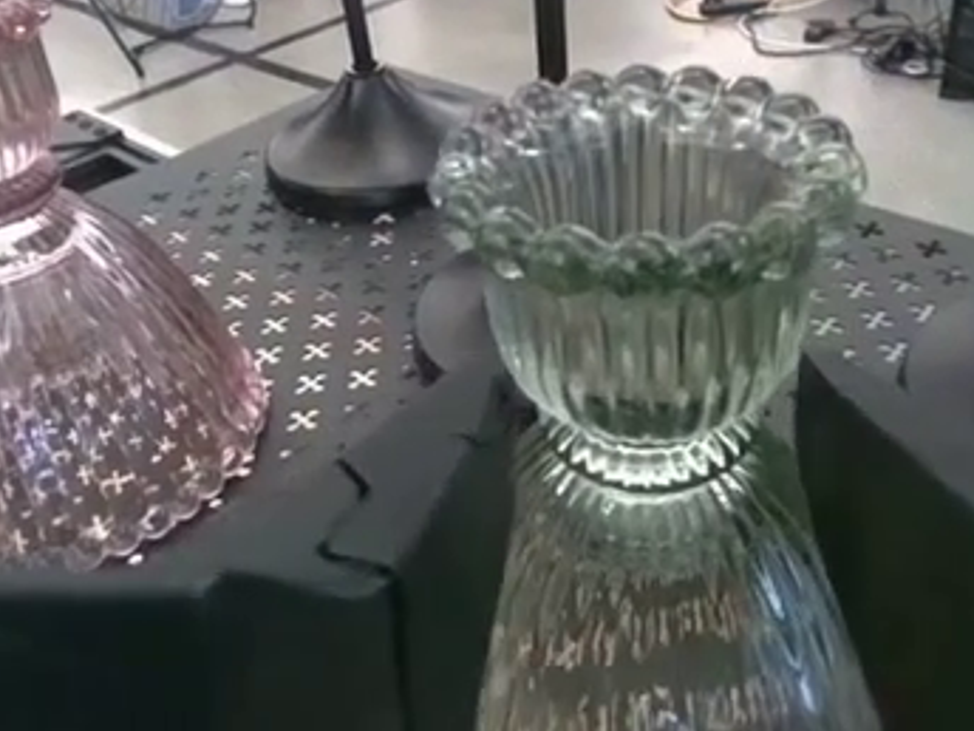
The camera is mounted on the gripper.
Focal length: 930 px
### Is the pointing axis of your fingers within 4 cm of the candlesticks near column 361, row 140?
no

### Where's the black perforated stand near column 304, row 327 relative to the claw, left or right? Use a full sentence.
With respect to the fingers, the black perforated stand near column 304, row 327 is located on the left.

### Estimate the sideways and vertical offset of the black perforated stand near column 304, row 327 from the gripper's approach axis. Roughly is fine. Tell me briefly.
Shift 7 cm left and 4 cm down.

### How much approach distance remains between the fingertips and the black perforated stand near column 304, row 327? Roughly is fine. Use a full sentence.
Along where the gripper points, the separation between its tips and the black perforated stand near column 304, row 327 is 10 cm.

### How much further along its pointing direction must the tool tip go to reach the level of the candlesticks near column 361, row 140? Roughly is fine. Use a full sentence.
The forward offset of the candlesticks near column 361, row 140 from the gripper's fingertips along the gripper's pointing direction is 16 cm.

